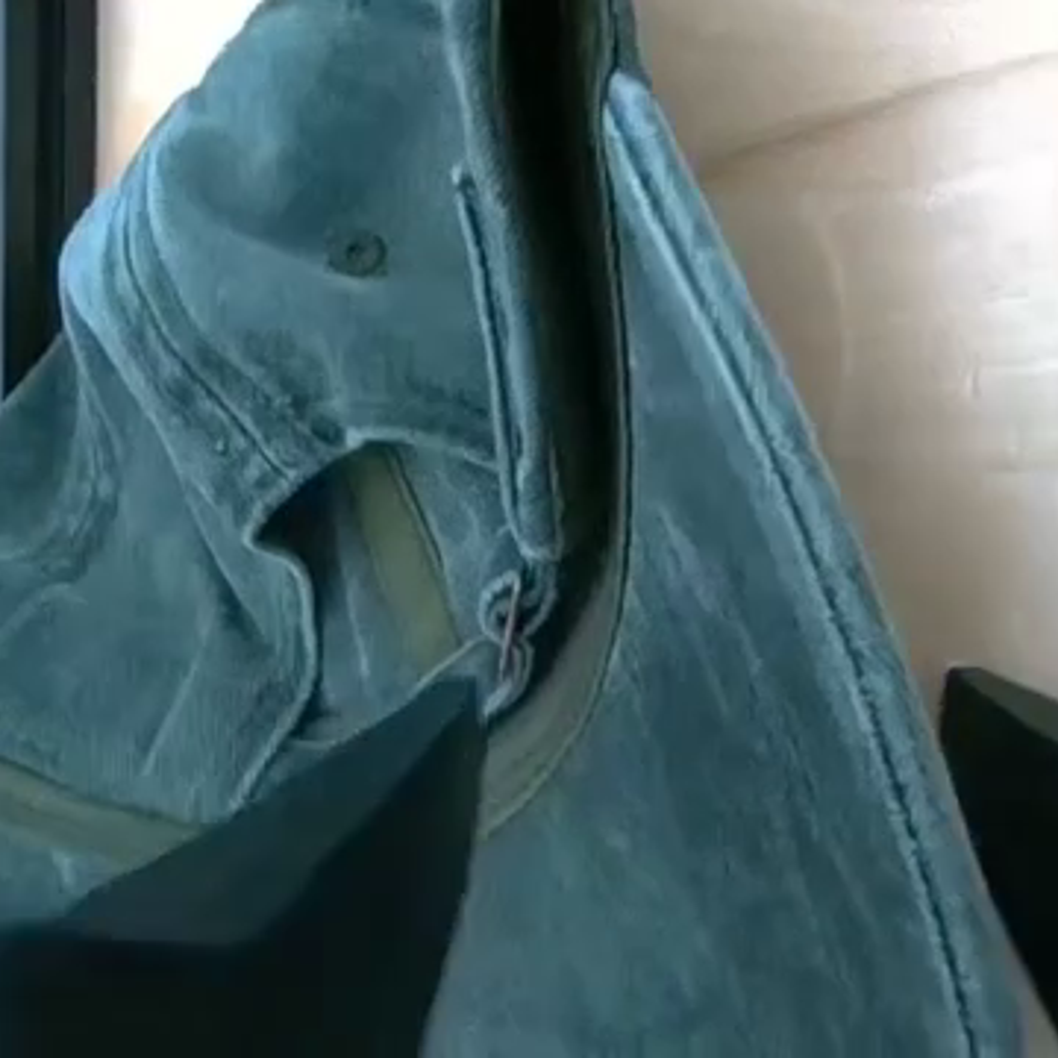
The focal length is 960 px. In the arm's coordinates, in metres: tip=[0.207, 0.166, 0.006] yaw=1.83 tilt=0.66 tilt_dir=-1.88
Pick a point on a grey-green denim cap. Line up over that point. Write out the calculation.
Grey-green denim cap: at (636, 589)
Where the gripper would land: (700, 705)
Error right in the picture ≈ -0.006 m
Error up in the picture ≈ 0.013 m
Picture right, in the arm's axes = (cos(yaw), sin(yaw)) = (cos(1.83), sin(1.83)) = (-0.256, 0.967)
Picture up, in the arm's axes = (-sin(yaw), cos(yaw)) = (-0.967, -0.256)
Move = error right × picture right + error up × picture up = -0.006 × (-0.256, 0.967) + 0.013 × (-0.967, -0.256) = (-0.011, -0.009) m
Target = tip + move = (0.207, 0.166) + (-0.011, -0.009) = (0.196, 0.157) m
Distance to move = √((-0.011)² + (-0.009)²) = 0.014 m
Lined up before moving (within 0.02 m)? 0.014 < 0.02, so yes
